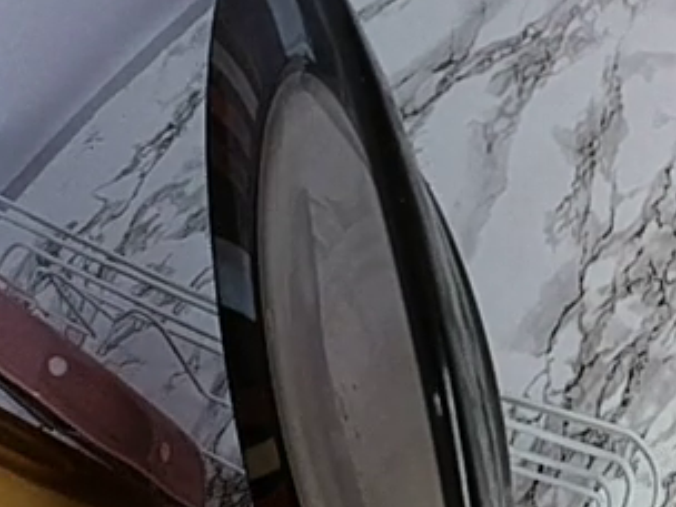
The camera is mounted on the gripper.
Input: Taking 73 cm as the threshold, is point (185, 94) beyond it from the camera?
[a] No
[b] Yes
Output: a
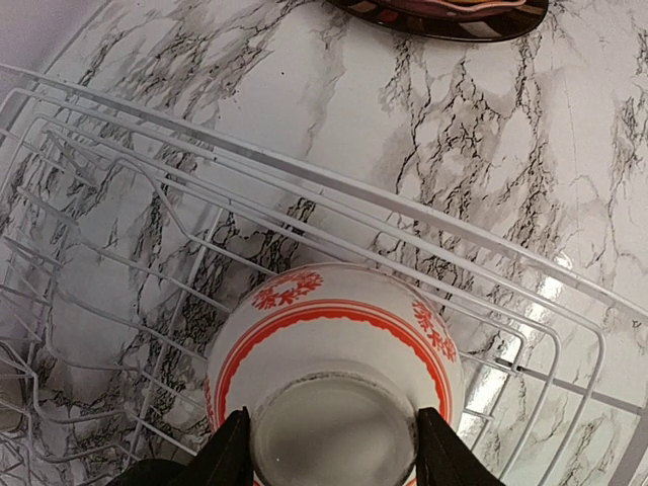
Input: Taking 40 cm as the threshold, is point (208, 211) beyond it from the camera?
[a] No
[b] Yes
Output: a
